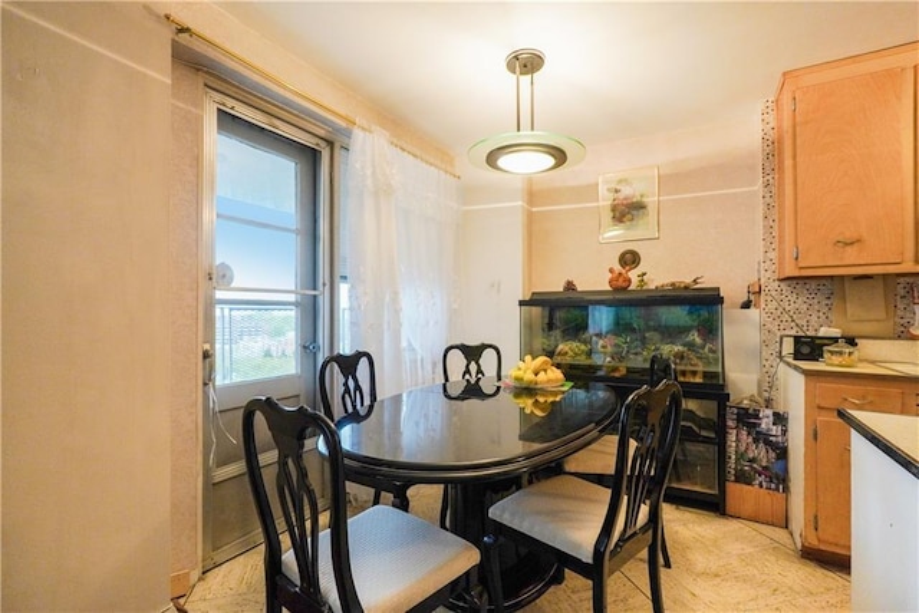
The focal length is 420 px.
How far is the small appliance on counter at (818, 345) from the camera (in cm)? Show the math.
Opposite edges: (792, 345), (856, 346)
True size ≈ 35.9 cm
Size in pixels = √((856 - 792)² + (346 - 345)²) = 64 px
Distance from the camera = focal length × true size / size in pixels = 420 × 35.9 / 64 = 235.6 cm
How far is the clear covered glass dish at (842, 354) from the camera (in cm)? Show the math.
Opposite edges: (823, 352), (857, 352)
True size ≈ 17.9 cm
Size in pixels = 857 - 823 = 34 px
Distance from the camera = focal length × true size / size in pixels = 420 × 17.9 / 34 = 221.1 cm
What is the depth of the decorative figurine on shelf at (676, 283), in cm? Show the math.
Opposite edges: (655, 288), (701, 281)
True size ≈ 32.8 cm
Size in pixels = √((701 - 655)² + (288 - 281)²) = 47 px
Distance from the camera = focal length × true size / size in pixels = 420 × 32.8 / 47 = 293.1 cm
